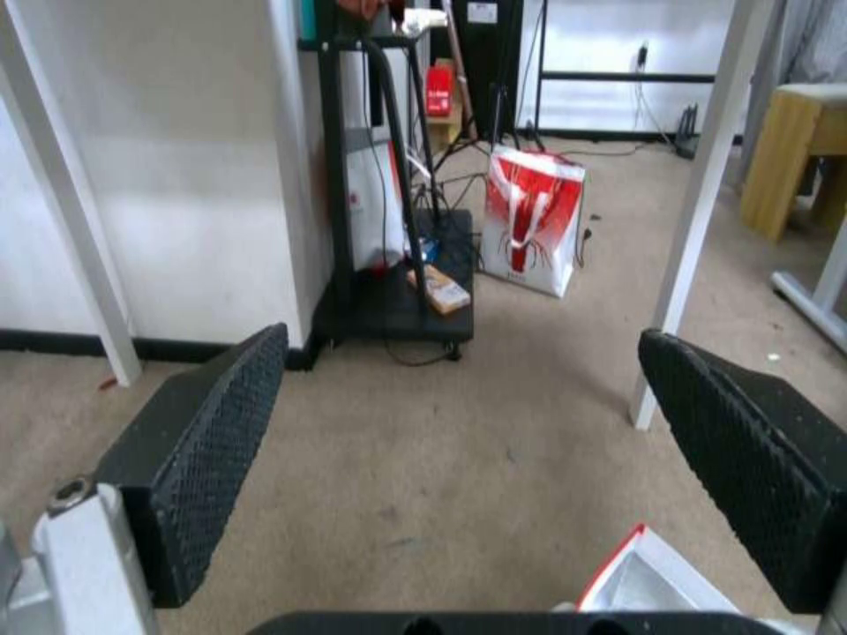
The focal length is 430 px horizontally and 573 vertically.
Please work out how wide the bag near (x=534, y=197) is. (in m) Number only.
0.29
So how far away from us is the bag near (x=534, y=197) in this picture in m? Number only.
1.27
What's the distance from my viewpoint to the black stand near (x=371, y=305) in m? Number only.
1.15
